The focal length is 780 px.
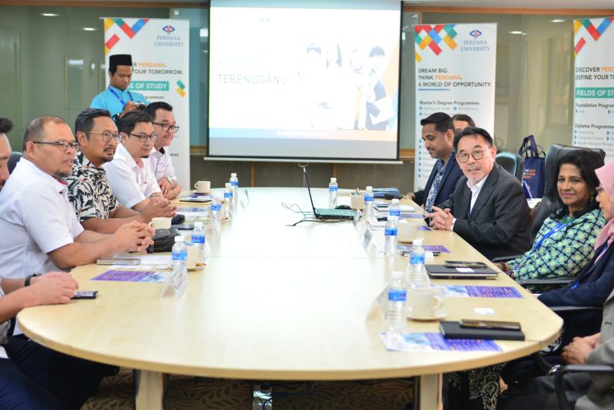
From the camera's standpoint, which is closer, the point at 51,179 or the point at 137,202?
the point at 51,179

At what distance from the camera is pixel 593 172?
316 centimetres

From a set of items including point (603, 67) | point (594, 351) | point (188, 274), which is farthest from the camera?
point (603, 67)

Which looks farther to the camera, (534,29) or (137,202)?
(534,29)

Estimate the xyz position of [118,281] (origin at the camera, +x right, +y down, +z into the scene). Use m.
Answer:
(-0.66, 0.27, 2.75)

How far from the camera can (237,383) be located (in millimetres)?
4036

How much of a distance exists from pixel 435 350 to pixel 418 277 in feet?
2.35

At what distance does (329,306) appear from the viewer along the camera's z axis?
245cm

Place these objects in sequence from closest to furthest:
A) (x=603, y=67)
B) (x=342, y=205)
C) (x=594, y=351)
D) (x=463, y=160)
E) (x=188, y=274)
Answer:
(x=594, y=351) < (x=188, y=274) < (x=463, y=160) < (x=342, y=205) < (x=603, y=67)

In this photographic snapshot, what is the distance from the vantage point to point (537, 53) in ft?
31.1

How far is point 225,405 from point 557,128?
713 cm

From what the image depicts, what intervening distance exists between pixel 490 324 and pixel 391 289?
0.29 m

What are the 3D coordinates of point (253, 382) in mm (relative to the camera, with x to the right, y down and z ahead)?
(-274, 902, 3972)

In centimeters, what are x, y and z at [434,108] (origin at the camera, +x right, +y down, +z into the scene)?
(144, -110, 881)

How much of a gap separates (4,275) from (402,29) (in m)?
6.86

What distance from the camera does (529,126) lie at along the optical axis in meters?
9.58

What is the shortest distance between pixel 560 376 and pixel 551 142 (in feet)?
25.9

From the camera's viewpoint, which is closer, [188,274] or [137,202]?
[188,274]

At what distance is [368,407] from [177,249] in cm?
145

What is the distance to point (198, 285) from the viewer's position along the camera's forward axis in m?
2.73

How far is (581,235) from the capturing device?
10.4 feet

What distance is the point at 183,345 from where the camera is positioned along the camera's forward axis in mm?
2000

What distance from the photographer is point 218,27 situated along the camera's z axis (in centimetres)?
899
